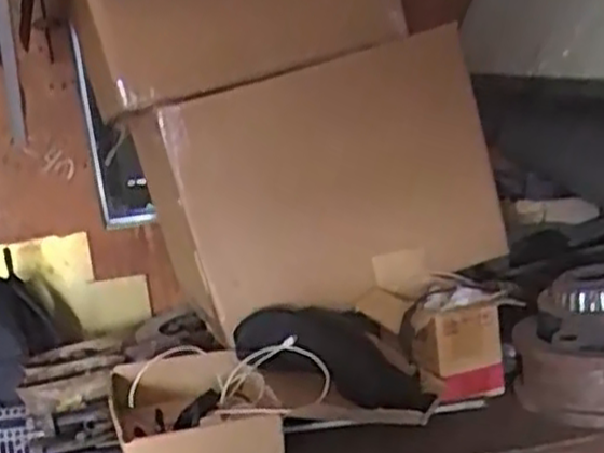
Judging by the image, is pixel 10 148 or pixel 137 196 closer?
pixel 10 148

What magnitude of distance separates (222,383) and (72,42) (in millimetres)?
855

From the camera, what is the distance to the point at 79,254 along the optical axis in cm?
193.7

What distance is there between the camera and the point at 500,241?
1391 millimetres

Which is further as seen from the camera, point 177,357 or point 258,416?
point 177,357

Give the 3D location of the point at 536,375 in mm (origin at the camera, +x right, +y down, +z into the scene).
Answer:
(329, 211, 1166)

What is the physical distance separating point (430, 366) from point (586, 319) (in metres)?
0.23

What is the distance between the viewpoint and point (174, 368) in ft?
4.31

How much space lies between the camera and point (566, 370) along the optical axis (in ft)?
3.74

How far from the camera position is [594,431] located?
1107 mm

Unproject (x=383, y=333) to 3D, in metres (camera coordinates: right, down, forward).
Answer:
(0.122, 0.162, 1.240)

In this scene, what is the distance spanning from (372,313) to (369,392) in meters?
0.18

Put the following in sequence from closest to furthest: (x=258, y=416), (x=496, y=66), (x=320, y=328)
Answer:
(x=258, y=416) < (x=320, y=328) < (x=496, y=66)

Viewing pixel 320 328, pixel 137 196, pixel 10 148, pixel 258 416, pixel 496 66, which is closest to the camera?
pixel 258 416

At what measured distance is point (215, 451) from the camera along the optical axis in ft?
3.56

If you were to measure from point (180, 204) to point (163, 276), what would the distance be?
19.98 inches

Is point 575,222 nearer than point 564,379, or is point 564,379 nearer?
point 564,379

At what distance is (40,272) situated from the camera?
1950mm

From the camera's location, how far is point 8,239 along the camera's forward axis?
1.89 m

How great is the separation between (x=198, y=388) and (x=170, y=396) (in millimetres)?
60

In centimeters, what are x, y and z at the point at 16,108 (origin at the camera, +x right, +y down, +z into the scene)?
(-61.9, -25.5, 178.5)

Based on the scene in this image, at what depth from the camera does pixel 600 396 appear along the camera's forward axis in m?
1.10

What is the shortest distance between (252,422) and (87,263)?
3.240 feet
